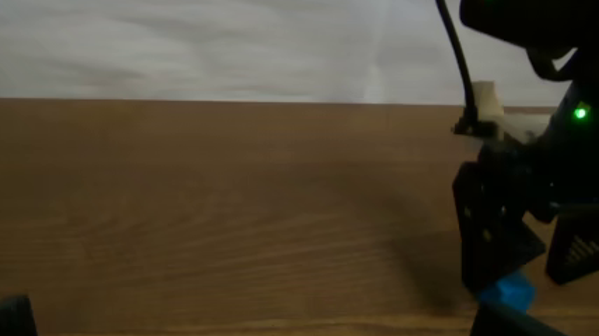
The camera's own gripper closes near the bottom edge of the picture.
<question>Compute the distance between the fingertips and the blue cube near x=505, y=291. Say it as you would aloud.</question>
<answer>Twenty-nine centimetres</answer>
